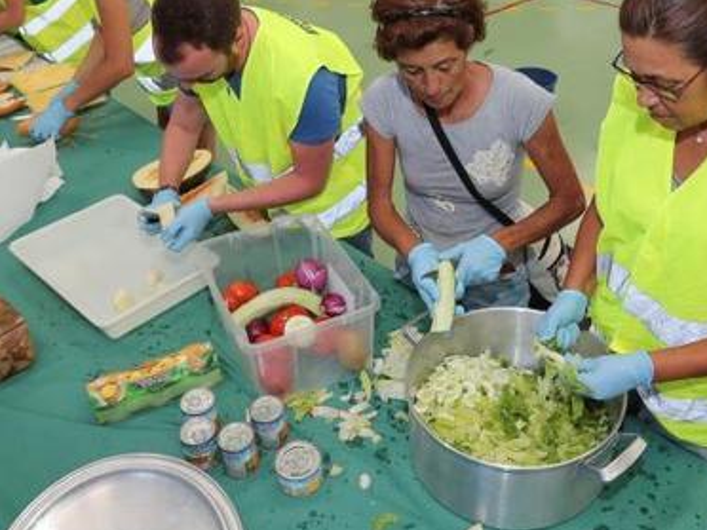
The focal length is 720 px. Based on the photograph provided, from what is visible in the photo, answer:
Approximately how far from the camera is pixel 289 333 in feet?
5.58

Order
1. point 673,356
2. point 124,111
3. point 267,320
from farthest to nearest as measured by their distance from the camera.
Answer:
point 124,111
point 267,320
point 673,356

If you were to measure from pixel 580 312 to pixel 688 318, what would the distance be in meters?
0.28

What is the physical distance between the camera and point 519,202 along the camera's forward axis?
7.68ft

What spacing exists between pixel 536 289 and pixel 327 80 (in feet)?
3.24

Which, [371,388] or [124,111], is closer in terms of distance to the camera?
[371,388]

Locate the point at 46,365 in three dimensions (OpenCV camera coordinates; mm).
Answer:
(-788, 252, 1981)

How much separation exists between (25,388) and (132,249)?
0.55 meters

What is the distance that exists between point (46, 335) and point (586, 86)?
4448 millimetres

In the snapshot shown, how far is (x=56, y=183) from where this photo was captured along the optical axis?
266 centimetres

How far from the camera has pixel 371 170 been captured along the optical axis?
2276 millimetres

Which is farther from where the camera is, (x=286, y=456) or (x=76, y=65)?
(x=76, y=65)

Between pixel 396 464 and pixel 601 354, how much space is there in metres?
0.52

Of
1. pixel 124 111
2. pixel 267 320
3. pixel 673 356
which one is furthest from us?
pixel 124 111

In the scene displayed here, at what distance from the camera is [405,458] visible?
1.64 m

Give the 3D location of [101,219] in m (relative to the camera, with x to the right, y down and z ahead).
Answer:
(-0.82, -0.16, 2.44)

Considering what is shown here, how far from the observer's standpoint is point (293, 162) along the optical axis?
2.41 metres

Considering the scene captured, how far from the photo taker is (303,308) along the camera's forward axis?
6.08 ft

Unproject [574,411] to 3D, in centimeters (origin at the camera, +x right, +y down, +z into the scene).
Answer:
(47, 31, 153)

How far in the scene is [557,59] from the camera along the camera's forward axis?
573cm

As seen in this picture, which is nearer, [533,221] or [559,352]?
[559,352]

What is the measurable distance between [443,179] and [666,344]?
0.84 meters

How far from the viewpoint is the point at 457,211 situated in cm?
230
